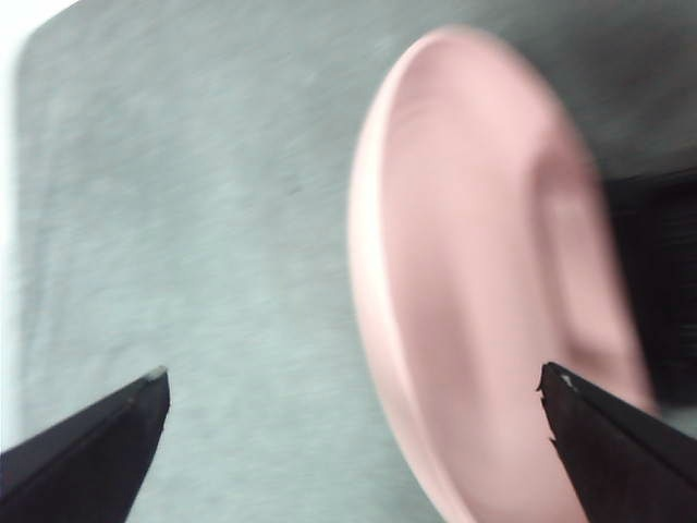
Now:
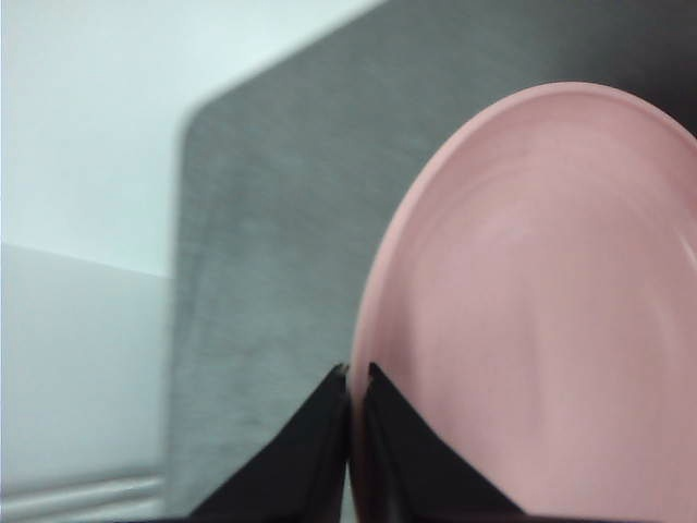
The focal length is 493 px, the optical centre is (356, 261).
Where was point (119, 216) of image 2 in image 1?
out of view
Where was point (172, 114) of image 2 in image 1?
[0, 45]
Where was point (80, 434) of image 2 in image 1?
out of view
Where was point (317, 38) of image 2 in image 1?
out of view
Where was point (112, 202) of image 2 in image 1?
out of view
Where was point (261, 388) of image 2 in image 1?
hidden
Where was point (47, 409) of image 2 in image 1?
out of view
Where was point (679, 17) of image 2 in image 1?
out of view
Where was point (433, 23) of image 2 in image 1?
out of view
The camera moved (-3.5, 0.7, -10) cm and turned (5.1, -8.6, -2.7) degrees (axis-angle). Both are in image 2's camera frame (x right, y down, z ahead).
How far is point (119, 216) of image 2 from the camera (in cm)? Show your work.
Same point in image 1: out of view, so can't triangulate
Depth by eye ≈ 100.0 cm
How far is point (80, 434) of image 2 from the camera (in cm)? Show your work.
Same point in image 1: out of view, so can't triangulate
Depth by eye ≈ 107.4 cm
